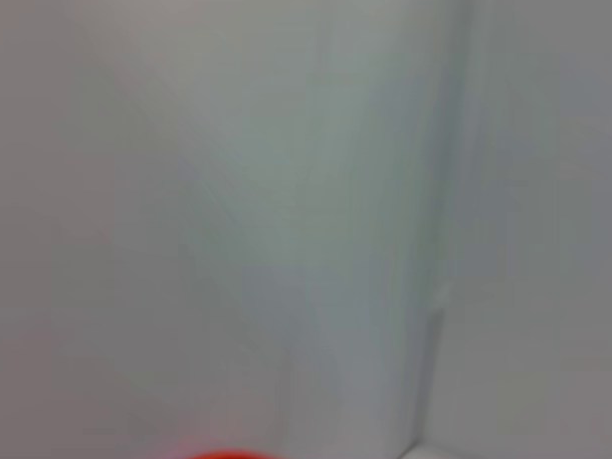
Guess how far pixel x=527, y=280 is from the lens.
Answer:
79.3 cm
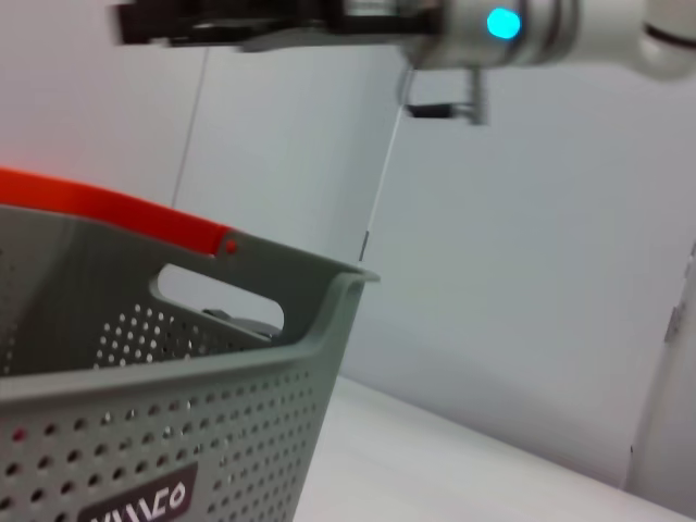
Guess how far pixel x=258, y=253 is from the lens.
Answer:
44.0 cm
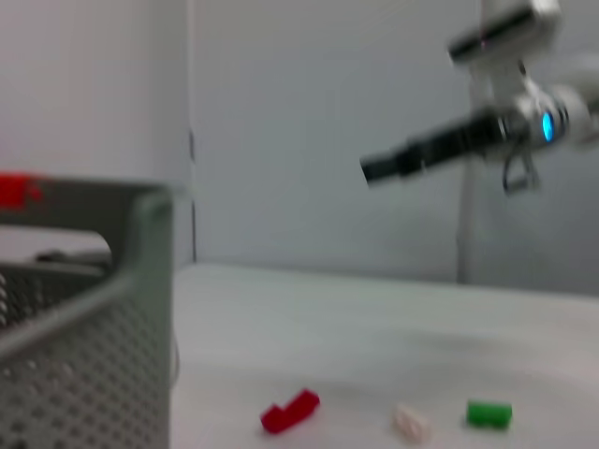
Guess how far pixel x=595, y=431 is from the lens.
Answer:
42.4 cm
